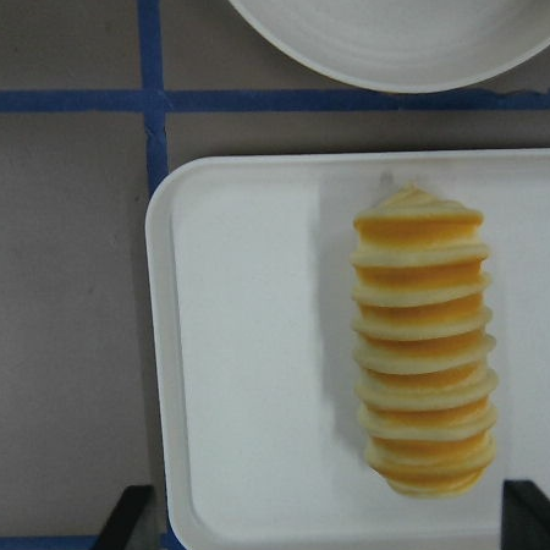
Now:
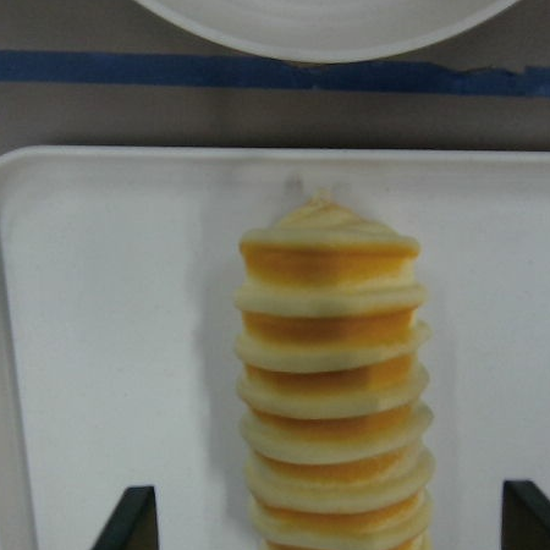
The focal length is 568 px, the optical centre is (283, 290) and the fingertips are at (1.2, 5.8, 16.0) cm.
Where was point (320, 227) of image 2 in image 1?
[416, 205]
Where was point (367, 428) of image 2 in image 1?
[453, 346]
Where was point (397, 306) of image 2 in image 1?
[472, 257]
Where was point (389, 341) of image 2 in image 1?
[468, 282]
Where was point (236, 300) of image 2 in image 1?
[353, 260]
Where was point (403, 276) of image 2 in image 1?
[474, 237]
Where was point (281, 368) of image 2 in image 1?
[393, 304]
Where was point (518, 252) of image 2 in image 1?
out of view
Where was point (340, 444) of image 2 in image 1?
[435, 358]
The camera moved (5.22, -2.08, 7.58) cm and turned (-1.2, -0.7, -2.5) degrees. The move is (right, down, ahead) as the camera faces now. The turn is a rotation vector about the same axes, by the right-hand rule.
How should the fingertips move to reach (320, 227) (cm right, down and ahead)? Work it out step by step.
Same point in image 1: (416, 205)
Lens distortion: small
Corrected for the turn = (416, 205) rotated by (1.2, 0.7, 2.5) degrees = (428, 199)
Parallax in x = 428 - 320 = 108 px
Pixels from centre = 428 - 283 = 145 px
Depth = (focal length * move right - pixels from centre * move ahead) / parallax = (568 * 5.22 - 145 * 7.58) / 108 = (2964.96 - 1099.1) / 108 = 1865.86 / 108 = 17.3 cm
Right of the camera = (x - centre x) * depth / focal length = (320 - 283) * 17.3 / 568 = 1.1 cm
Down from the camera = (y - centre y) * depth / focal length = (227 - 290) * 17.3 / 568 = -1.9 cm
From the fingertips = (right, down, depth) - fingertips = (1.1, -1.9, 17.3) - (1.2, 5.8, 16.0) = (-0.1, -7.7, 1.3) cm
Between the fingers? no
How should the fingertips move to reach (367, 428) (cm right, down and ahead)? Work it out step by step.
Same point in image 1: (453, 346)
Lens distortion: small
Corrected for the turn = (453, 346) rotated by (1.2, 0.7, 2.5) degrees = (458, 342)
Parallax in x = 458 - 367 = 91 px
Pixels from centre = 458 - 283 = 175 px
Depth = (focal length * move right - pixels from centre * move ahead) / parallax = (568 * 5.22 - 175 * 7.58) / 91 = (2964.96 - 1326.5) / 91 = 1638.46 / 91 = 18.0 cm
Right of the camera = (x - centre x) * depth / focal length = (367 - 283) * 18.0 / 568 = 2.7 cm
Down from the camera = (y - centre y) * depth / focal length = (428 - 290) * 18.0 / 568 = 4.4 cm
From the fingertips = (right, down, depth) - fingertips = (2.7, 4.4, 18.0) - (1.2, 5.8, 16.0) = (1.5, -1.4, 2.0) cm
Between the fingers? no
